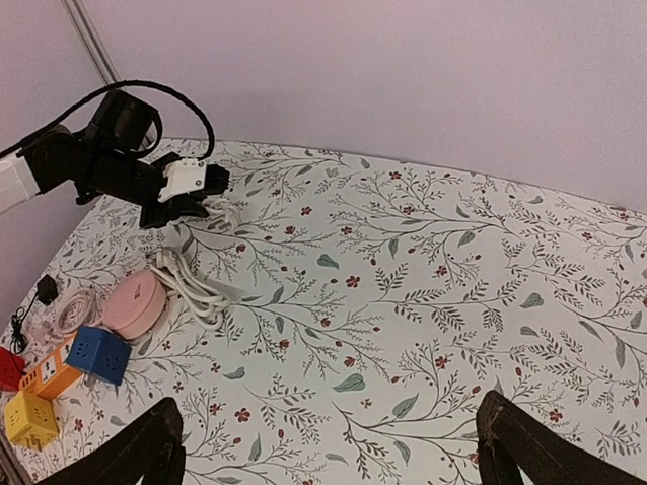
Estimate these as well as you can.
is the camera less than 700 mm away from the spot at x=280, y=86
yes
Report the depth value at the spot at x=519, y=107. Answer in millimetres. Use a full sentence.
The spot at x=519, y=107 has a depth from the camera of 370 mm.
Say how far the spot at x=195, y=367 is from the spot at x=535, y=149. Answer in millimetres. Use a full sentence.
The spot at x=195, y=367 and the spot at x=535, y=149 are 527 mm apart.
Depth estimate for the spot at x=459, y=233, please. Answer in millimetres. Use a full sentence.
The spot at x=459, y=233 sits 423 mm from the camera.
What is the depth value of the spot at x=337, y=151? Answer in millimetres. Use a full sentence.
Looking through the camera, the spot at x=337, y=151 is about 576 mm away.
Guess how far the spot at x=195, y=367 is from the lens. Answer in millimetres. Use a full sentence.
Looking through the camera, the spot at x=195, y=367 is about 379 mm away.
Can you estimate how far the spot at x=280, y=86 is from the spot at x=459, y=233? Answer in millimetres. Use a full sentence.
Taking depth into account, the spot at x=459, y=233 and the spot at x=280, y=86 are 353 mm apart.
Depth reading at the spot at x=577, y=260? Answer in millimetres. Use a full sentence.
The distance between the lens and the spot at x=577, y=260 is 360 mm.
